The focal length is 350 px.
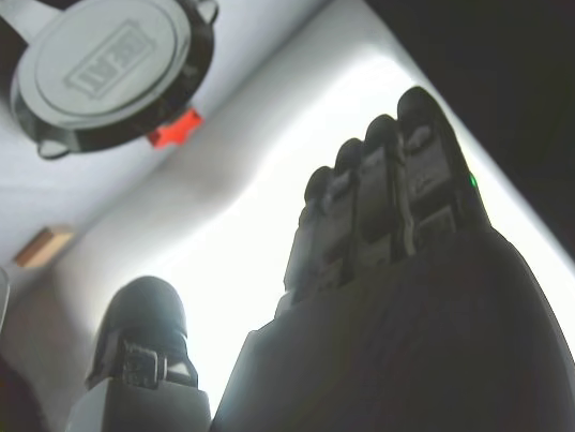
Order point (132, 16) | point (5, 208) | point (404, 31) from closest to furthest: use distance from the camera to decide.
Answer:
point (132, 16) < point (5, 208) < point (404, 31)

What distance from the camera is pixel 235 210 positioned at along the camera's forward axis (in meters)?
0.482

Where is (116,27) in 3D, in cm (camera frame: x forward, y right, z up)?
(24.3, -11.1, 12.3)

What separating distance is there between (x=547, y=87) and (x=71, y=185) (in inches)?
23.50

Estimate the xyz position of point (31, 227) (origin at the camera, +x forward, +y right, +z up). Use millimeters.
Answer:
(390, -268, -13)

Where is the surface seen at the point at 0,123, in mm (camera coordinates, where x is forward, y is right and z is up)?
(256, -196, 63)

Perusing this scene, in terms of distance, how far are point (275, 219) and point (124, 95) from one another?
9.17 inches

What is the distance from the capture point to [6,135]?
26.8cm

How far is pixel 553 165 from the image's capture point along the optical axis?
1.525 feet

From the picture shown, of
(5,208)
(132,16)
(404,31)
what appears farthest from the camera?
(404,31)

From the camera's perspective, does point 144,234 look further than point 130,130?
Yes

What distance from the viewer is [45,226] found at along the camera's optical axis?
0.409 metres

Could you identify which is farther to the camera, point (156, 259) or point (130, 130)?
point (156, 259)

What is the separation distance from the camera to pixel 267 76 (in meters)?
0.462

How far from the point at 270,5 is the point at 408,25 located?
21.2 centimetres

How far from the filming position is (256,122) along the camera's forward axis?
47.0 centimetres

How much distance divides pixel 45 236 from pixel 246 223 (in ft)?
0.739

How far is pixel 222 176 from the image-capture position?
0.481 meters

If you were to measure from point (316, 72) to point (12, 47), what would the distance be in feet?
1.052

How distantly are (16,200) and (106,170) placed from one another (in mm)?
88

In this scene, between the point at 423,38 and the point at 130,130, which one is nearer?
the point at 130,130

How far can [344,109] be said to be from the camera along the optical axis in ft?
1.510

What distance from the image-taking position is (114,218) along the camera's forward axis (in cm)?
49.4
